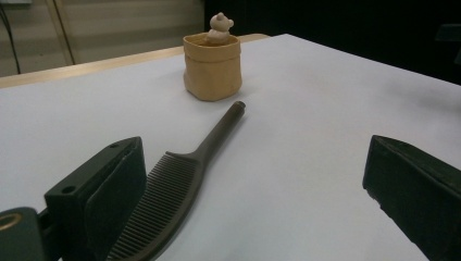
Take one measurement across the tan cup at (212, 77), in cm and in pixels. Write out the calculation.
Actual size ≈ 7.4 cm
Edges: (212, 44), (213, 100)
Size in the image = √((213 - 212)² + (100 - 44)²) = 56 px
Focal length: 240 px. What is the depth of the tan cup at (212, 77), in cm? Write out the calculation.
Distance from the camera = focal length × actual size / size in the image = 240 × 7.4 / 56 = 31.7 cm
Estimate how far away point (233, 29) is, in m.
1.36
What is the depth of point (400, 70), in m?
0.52
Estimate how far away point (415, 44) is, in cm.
69.3
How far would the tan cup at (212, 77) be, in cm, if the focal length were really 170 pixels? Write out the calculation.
Distance from the camera = focal length × actual size / size in the image = 170 × 7.4 / 56 = 22.5 cm
